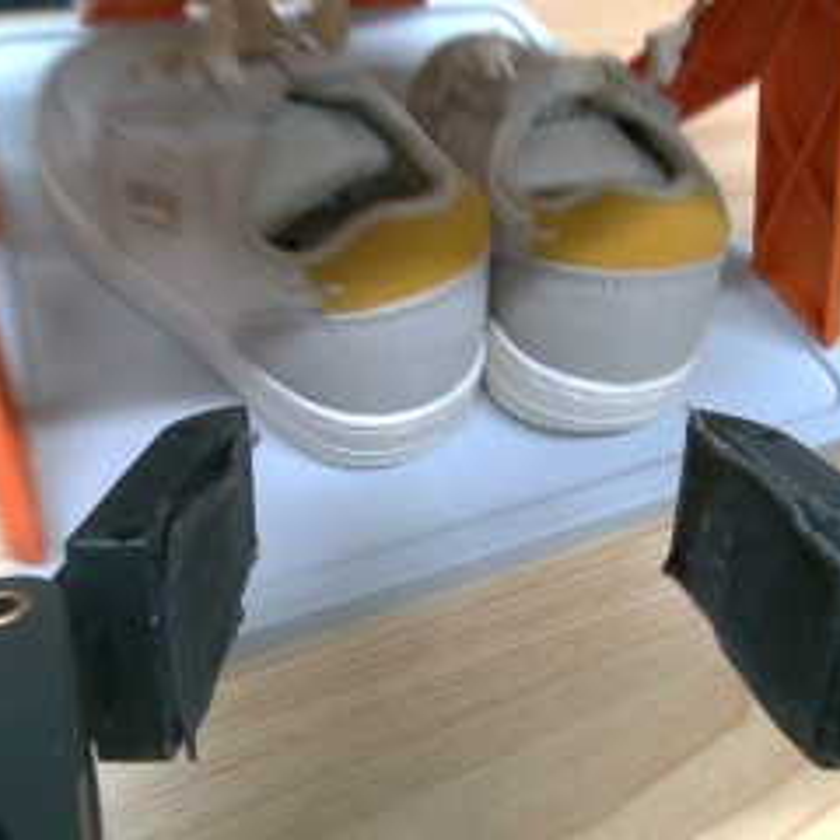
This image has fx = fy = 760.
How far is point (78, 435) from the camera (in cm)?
18.9
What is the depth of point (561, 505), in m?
0.194
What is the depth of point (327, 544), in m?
0.181
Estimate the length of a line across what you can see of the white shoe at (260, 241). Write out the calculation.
Actual size ≈ 7.8 cm
Opposite edges: (180, 334), (387, 96)
Size in pixels = sqrt((387 - 180)^2 + (334 - 96)^2) = 315 px
